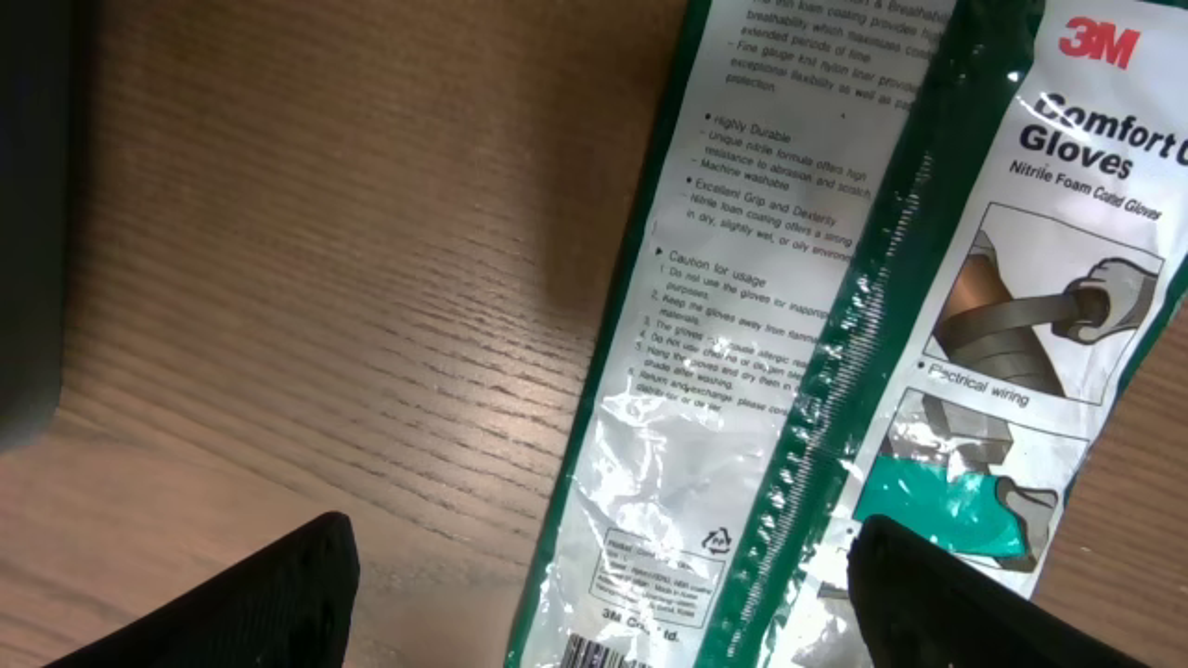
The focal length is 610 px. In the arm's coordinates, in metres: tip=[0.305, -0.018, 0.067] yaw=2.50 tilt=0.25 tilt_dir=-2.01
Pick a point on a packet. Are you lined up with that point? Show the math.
Packet: at (884, 323)
Spot straight below the gripper: (610, 398)
Error right in the image ≈ 0.069 m
Error up in the image ≈ 0.024 m
Image right, in the arm's axes = (cos(yaw), sin(yaw)) = (cos(2.50), sin(2.50)) = (-0.801, 0.598)
Image up, in the arm's axes = (-sin(yaw), cos(yaw)) = (-0.598, -0.801)
Move = error right × image right + error up × image up = 0.069 × (-0.801, 0.598) + 0.024 × (-0.598, -0.801) = (-0.070, 0.022) m
Target = tip + move = (0.305, -0.018) + (-0.070, 0.022) = (0.235, 0.004) m
Distance to move = √((-0.070)² + 0.022²) = 0.073 m
Lined up (within 0.02 m)? 0.073 ≥ 0.02, so no
